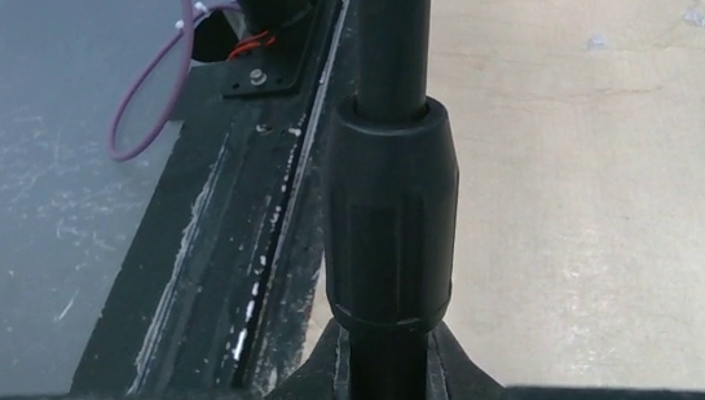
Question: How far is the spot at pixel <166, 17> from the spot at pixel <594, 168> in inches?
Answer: Around 18.0in.

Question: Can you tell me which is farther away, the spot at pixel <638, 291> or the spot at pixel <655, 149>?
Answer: The spot at pixel <655, 149>.

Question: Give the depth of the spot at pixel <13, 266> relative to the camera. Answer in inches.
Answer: Around 17.6in.

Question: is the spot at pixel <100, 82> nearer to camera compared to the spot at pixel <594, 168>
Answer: Nope.

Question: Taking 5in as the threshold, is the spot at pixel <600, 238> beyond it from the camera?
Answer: Yep.

